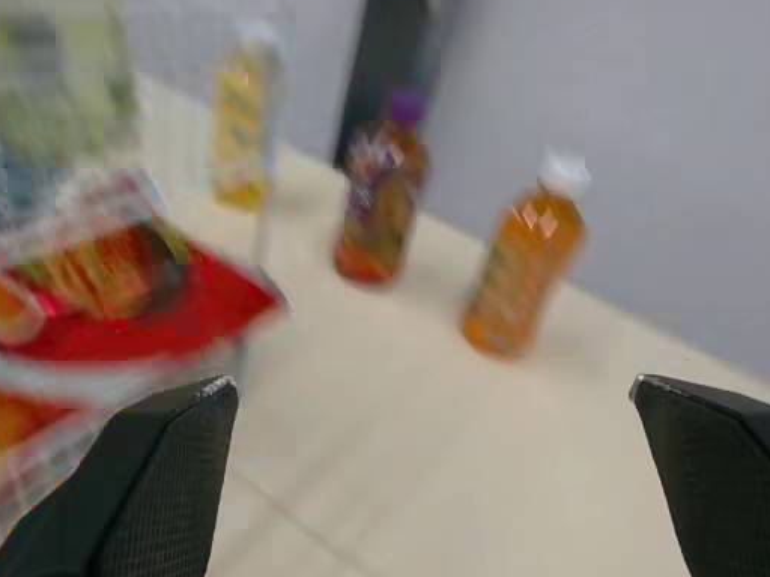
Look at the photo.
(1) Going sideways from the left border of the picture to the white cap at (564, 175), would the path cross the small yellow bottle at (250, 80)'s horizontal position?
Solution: yes
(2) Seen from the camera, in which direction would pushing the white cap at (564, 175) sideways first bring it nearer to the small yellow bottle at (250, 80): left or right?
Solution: left
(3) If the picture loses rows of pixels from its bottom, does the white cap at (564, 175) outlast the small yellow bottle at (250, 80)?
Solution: no
